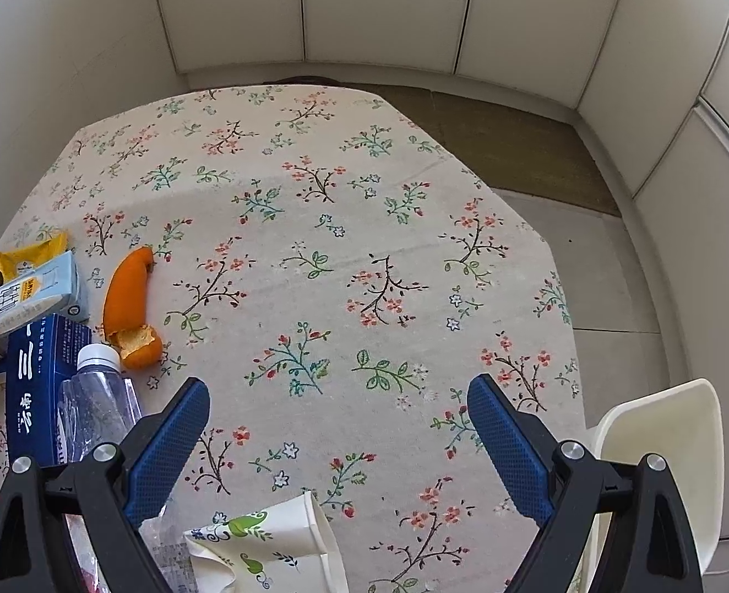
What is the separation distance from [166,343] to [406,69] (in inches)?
35.55

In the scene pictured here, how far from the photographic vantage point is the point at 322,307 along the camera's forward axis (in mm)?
219

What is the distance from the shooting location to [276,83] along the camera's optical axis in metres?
0.805

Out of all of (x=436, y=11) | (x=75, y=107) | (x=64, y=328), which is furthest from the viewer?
(x=436, y=11)

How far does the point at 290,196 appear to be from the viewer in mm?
255

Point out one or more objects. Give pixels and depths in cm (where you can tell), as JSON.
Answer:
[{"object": "clear plastic bottle", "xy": [95, 399]}, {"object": "pale blue carton", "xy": [37, 294]}, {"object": "crushed paper cup", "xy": [279, 559], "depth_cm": 12.0}, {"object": "dark blue box", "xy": [43, 388]}, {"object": "white chair", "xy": [676, 448]}]

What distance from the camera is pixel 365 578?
0.141 metres

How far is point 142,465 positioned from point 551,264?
292 millimetres

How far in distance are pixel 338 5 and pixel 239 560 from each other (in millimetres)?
956

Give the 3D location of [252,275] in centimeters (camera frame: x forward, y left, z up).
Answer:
(22.6, 7.7, 1.5)

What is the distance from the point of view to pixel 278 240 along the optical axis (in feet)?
0.790

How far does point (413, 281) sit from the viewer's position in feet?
0.764

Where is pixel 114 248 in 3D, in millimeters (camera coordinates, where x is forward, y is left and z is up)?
(229, 212, 40)

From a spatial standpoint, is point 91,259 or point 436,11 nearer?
point 91,259

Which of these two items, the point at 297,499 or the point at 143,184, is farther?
the point at 143,184

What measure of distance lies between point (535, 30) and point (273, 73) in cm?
73.7

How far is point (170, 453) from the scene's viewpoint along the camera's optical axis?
0.075m

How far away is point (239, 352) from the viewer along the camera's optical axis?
7.87 inches
